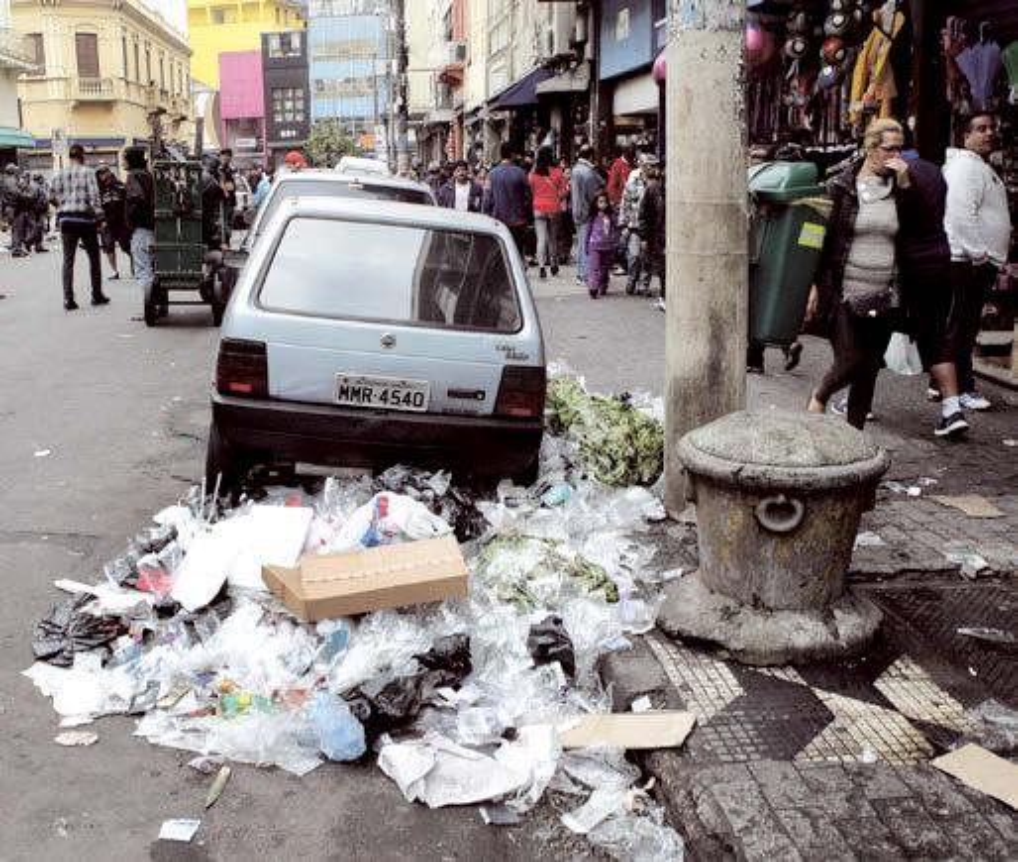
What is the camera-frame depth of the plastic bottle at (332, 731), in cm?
382.8
